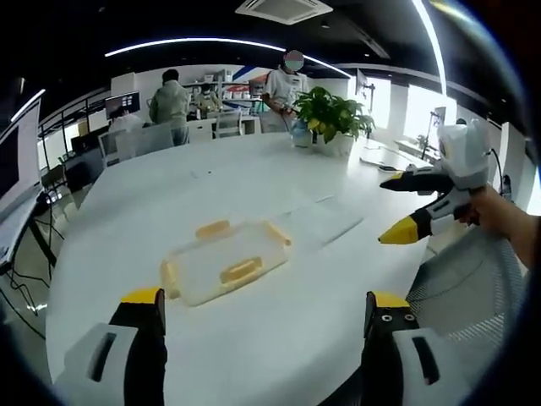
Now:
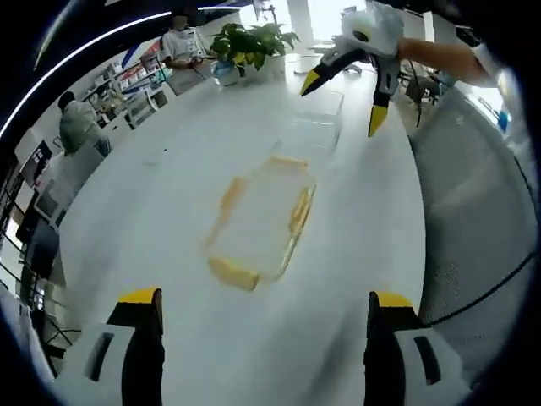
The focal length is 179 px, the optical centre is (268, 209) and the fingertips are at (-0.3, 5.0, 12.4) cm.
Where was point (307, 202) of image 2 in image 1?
[255, 270]
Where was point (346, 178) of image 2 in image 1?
[313, 271]
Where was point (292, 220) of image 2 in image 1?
[227, 273]
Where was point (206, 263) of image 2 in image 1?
[160, 264]
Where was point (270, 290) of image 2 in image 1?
[182, 311]
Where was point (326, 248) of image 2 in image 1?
[242, 312]
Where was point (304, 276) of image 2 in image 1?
[209, 317]
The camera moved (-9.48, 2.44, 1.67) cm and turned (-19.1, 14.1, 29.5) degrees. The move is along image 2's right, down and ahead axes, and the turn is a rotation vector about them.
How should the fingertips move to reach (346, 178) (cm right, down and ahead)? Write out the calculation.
Match in image 1: (313, 271)
Lens distortion: small
Corrected for the turn = (313, 271) rotated by (19.1, -14.1, -29.5) degrees = (277, 193)
Parallax in x = 277 - 346 = -69 px
Pixels from centre = 277 - 268 = 9 px
Depth = (focal length × move right - pixels from centre × move ahead) / parallax = (179 × (-9.48) - 9 × 1.67) / (-69) = (-1696.92 - 15.03) / (-69) = -1711.95 / (-69) = 24.8 cm
Right of the camera ≈ 11.7 cm
Down from the camera ≈ -4.5 cm
Offset = (right, down, depth) - fingertips = (11.7, -4.5, 24.8) - (-0.3, 5.0, 12.4) = (12.0, -9.5, 12.4) cm
Between the fingers? no
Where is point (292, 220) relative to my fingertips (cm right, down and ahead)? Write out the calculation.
Match in image 1: (227, 273)
Lens distortion: small
Corrected for the turn = (227, 273) rotated by (19.1, -14.1, -29.5) degrees = (207, 238)
Parallax in x = 207 - 292 = -85 px
Pixels from centre = 207 - 268 = -61 px
Depth = (focal length × move right - pixels from centre × move ahead) / parallax = (179 × (-9.48) - (-61) × 1.67) / (-85) = (-1696.92 - (-101.87)) / (-85) = -1595.05 / (-85) = 18.8 cm
Right of the camera = (x - centre x) × depth / focal length = (292 - 268) × 18.8 / 179 = 2.5 cm
Down from the camera = (y - centre y) × depth / focal length = (220 - 209) × 18.8 / 179 = 1.2 cm
Offset = (right, down, depth) - fingertips = (2.5, 1.2, 18.8) - (-0.3, 5.0, 12.4) = (2.8, -3.8, 6.4) cm
Between the fingers? no
